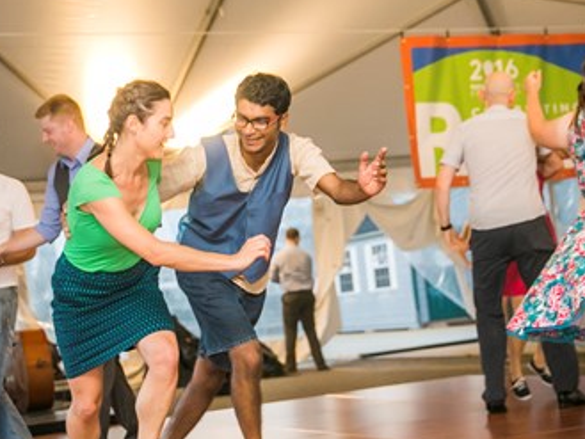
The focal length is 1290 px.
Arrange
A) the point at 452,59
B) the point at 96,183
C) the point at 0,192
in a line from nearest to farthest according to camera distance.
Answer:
the point at 96,183 < the point at 0,192 < the point at 452,59

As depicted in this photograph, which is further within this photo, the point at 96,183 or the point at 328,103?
the point at 328,103

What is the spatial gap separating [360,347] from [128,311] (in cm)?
1608

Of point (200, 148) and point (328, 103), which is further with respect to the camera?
point (328, 103)

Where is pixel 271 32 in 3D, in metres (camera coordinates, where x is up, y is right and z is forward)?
(1.84, -0.21, 12.78)

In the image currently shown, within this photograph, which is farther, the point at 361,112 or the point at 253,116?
the point at 361,112

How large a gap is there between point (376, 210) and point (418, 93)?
5247 millimetres

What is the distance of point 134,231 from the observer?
3.97 meters

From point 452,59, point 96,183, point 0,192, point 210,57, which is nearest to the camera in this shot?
point 96,183

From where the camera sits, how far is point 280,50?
13167 millimetres

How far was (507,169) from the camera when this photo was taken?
22.3ft

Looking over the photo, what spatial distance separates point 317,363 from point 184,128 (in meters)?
3.35

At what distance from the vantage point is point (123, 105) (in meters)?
4.16

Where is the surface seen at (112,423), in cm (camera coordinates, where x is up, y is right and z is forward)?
(-151, -133, 951)

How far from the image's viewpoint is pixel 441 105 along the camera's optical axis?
10679 mm

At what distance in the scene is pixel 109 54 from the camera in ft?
41.0

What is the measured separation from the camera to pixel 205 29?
500 inches

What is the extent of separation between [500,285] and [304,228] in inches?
519

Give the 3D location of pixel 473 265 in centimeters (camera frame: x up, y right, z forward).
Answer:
(-25, 96, 690)

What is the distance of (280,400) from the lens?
10.5 m

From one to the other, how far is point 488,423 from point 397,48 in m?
7.96

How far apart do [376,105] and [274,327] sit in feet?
16.3

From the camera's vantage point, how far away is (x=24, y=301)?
46.6ft
